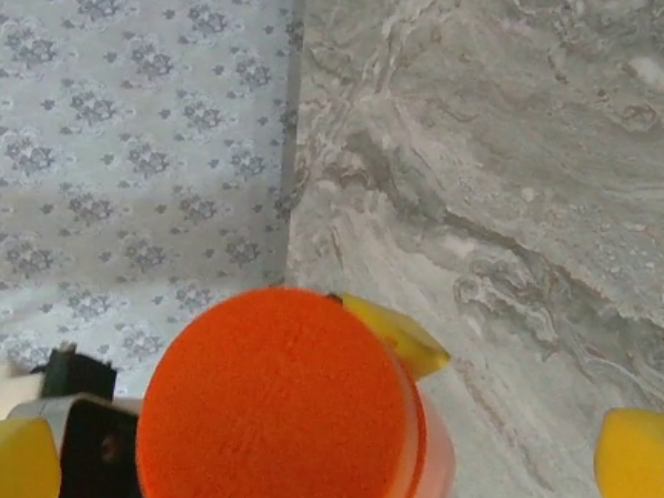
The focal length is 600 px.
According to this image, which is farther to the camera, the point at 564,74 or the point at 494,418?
the point at 494,418

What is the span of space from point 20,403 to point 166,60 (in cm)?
59.8

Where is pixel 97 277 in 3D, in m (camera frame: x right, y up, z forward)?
(-0.280, -0.034, 0.713)

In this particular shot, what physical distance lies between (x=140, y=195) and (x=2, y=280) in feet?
0.584

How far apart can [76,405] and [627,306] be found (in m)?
0.323

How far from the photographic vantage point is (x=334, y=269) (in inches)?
26.03

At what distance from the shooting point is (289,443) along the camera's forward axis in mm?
103

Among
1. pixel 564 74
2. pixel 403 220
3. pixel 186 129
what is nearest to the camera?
pixel 564 74

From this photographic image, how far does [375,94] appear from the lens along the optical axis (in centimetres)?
57.9

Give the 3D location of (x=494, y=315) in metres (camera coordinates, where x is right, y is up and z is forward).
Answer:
(0.123, -0.050, 0.463)

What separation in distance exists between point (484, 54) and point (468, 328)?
0.706 ft

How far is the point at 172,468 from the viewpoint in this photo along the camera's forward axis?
0.339 feet

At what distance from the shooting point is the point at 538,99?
415 mm

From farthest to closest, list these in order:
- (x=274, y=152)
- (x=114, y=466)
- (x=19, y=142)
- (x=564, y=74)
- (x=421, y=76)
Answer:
1. (x=274, y=152)
2. (x=19, y=142)
3. (x=421, y=76)
4. (x=564, y=74)
5. (x=114, y=466)

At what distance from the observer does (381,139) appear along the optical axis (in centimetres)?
57.5

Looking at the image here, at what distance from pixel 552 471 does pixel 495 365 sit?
0.267 ft

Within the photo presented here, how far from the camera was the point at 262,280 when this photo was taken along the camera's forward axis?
829mm

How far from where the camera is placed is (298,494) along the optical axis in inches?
3.94

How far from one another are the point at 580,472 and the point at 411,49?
360 mm

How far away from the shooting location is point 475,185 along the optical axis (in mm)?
471

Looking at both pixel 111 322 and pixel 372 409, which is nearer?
pixel 372 409

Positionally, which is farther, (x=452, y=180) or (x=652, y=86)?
(x=452, y=180)

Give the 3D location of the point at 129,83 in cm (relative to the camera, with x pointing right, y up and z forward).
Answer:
(-23.5, 19.3, 68.3)
